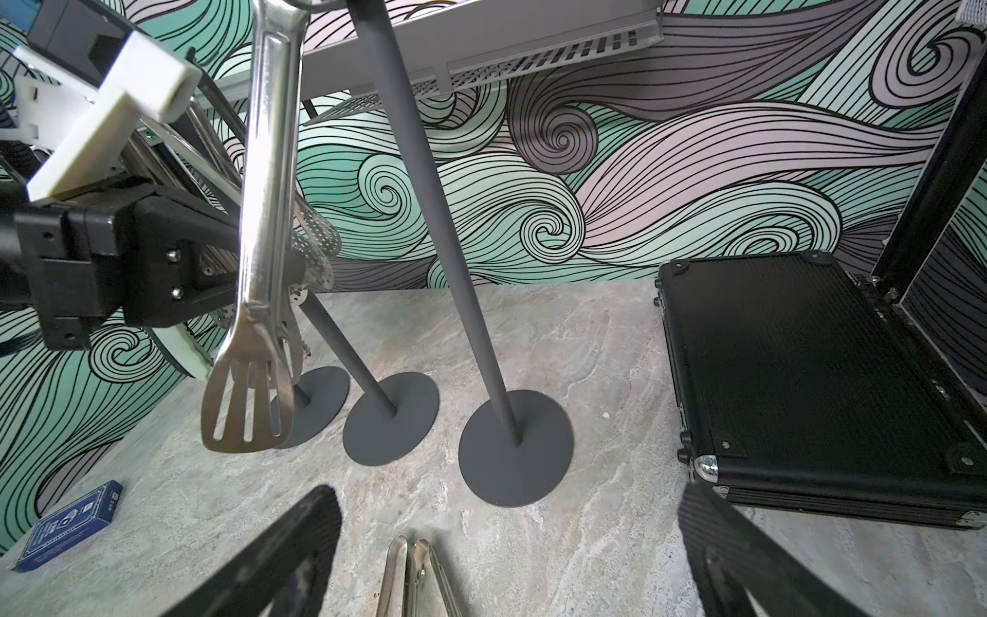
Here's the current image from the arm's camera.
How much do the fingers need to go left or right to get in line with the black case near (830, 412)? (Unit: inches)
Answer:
right: 11.8 in
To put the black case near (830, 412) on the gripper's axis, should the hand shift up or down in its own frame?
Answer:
down
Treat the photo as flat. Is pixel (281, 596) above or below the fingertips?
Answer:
below
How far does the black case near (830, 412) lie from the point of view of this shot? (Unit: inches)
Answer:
approximately 12.5 in
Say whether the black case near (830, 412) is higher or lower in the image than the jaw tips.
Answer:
higher
